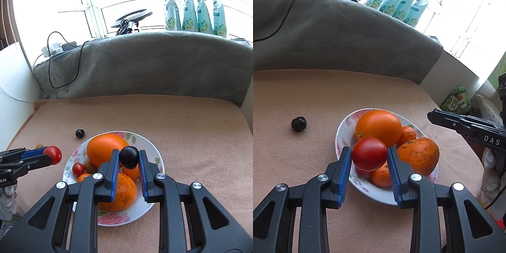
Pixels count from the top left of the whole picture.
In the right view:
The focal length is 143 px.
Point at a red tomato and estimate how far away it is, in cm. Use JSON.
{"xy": [369, 153], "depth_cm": 11.7}
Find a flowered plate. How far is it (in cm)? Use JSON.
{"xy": [341, 129], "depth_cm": 20.7}
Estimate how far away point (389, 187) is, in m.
0.181
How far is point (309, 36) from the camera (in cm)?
23.6
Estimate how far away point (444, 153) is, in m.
0.298
